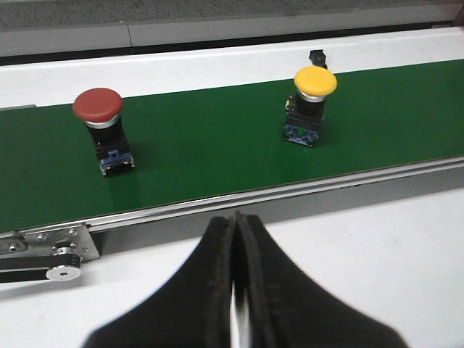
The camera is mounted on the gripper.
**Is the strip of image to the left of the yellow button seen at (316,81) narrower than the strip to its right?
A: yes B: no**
B

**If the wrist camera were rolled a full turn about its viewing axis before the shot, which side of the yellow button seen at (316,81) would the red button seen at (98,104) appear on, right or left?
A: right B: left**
B

